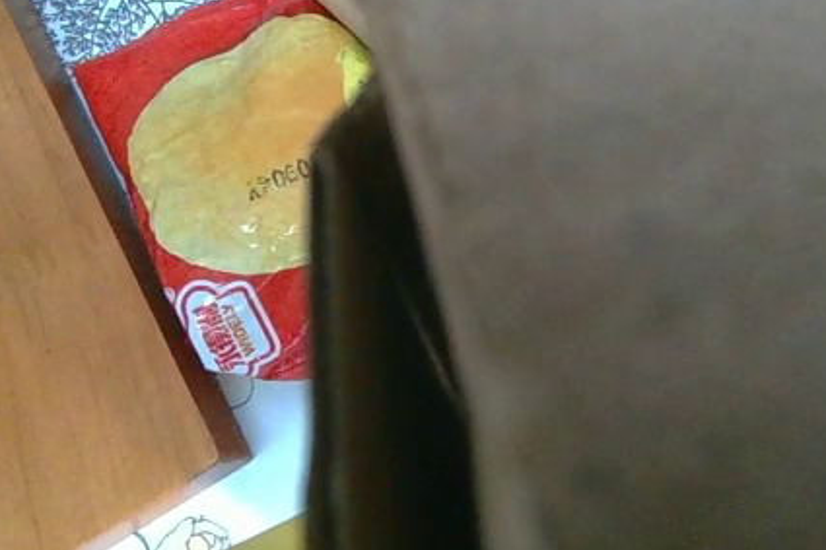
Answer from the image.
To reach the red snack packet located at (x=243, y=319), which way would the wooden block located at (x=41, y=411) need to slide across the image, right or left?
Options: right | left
right
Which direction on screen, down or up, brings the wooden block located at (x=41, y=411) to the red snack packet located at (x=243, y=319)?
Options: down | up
up
